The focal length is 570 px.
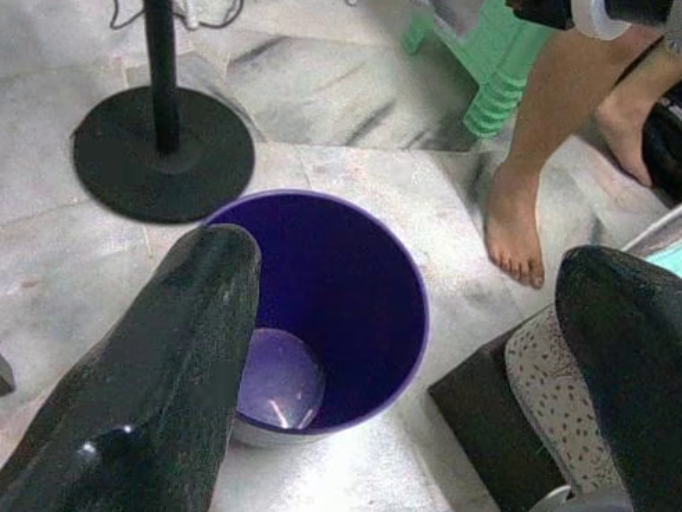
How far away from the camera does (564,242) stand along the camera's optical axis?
1.10 m

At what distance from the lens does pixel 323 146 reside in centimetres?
103.0

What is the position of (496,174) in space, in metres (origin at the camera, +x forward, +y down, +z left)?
(1.020, -0.151, -0.287)

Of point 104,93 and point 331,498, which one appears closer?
point 331,498

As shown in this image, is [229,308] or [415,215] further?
[415,215]

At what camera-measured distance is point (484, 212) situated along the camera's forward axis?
1066mm

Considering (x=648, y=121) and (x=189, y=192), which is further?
(x=648, y=121)

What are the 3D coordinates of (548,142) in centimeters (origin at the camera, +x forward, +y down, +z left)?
(90.3, -18.7, -34.1)

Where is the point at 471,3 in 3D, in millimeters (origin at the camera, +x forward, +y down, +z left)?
(272, -126, -65)

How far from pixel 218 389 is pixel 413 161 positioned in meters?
1.03

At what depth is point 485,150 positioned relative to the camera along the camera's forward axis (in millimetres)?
1145

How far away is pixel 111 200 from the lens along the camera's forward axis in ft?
2.84

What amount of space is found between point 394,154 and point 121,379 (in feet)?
3.39

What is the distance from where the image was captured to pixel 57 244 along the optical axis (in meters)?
0.83

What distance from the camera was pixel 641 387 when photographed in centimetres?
7.4

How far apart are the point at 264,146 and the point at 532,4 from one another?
799 mm

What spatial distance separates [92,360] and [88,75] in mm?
1041

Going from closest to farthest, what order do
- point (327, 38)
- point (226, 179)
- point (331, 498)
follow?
point (331, 498) < point (226, 179) < point (327, 38)

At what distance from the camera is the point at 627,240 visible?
114.6 cm

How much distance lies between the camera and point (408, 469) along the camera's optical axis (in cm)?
81.0

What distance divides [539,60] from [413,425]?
23.09 inches

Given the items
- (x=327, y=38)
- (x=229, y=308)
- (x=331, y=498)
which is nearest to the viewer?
(x=229, y=308)

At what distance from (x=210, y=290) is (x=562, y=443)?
0.66 meters
